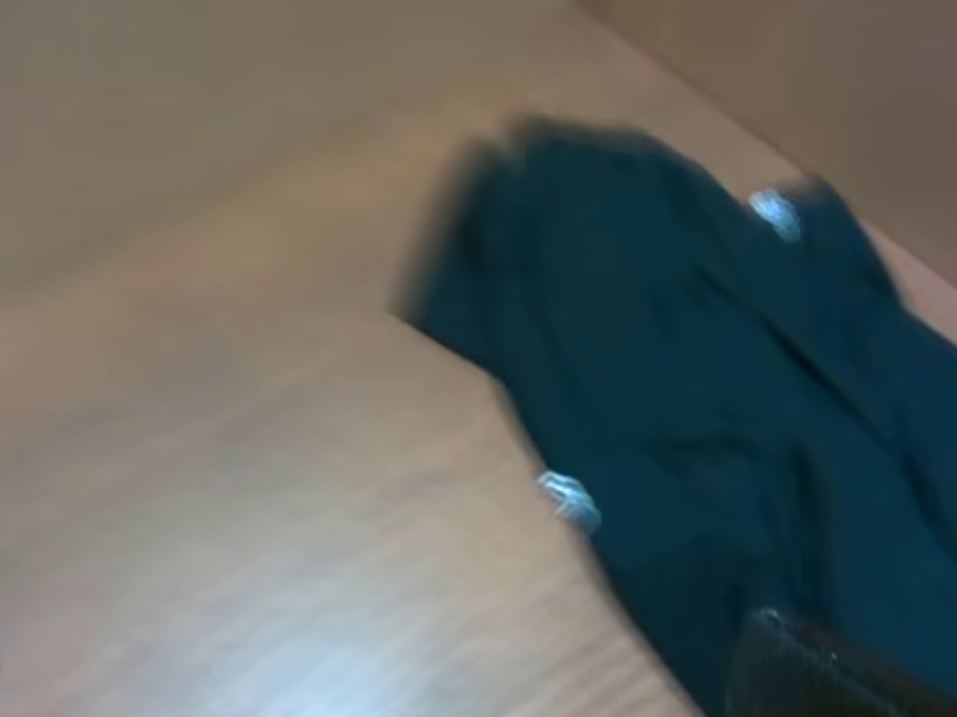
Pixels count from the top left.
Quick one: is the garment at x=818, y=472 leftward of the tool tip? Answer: no
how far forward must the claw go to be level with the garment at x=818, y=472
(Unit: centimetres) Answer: 27.6 cm forward.
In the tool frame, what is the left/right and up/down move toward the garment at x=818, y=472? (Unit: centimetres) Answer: 23.4 cm right, 15.3 cm down.
